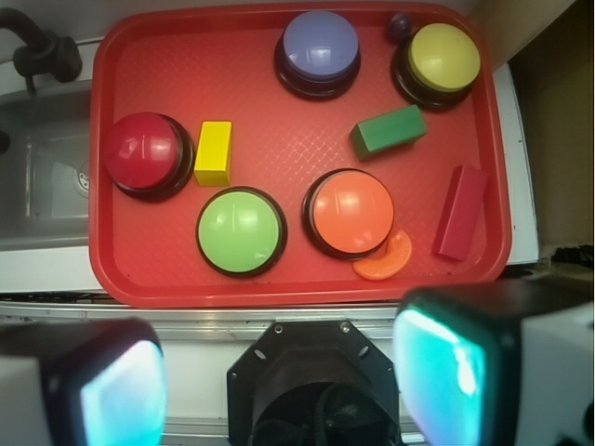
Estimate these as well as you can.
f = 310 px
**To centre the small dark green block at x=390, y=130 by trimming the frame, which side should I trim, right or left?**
left

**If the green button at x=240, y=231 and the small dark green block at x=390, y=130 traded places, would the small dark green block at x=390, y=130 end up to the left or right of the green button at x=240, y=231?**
left

